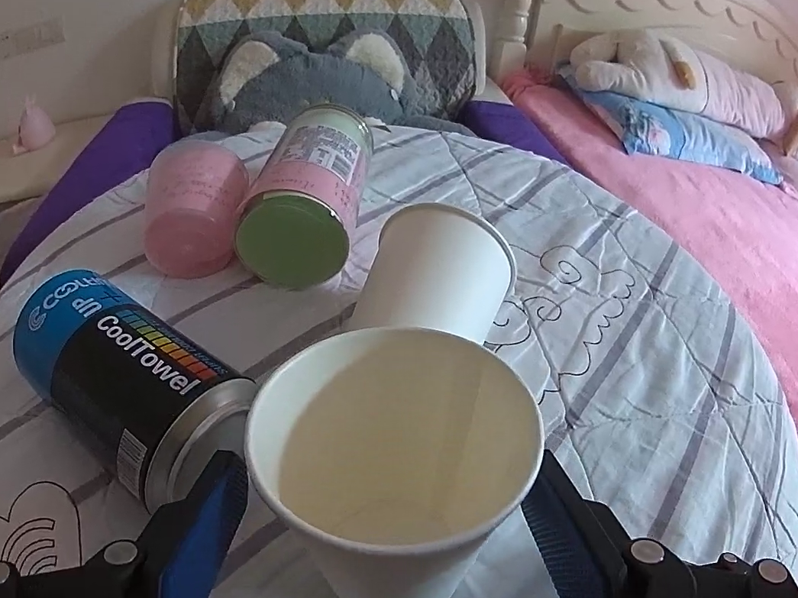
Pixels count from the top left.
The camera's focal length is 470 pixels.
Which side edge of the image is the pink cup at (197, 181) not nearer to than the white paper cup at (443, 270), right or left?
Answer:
right
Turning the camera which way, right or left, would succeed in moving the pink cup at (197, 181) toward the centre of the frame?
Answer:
left
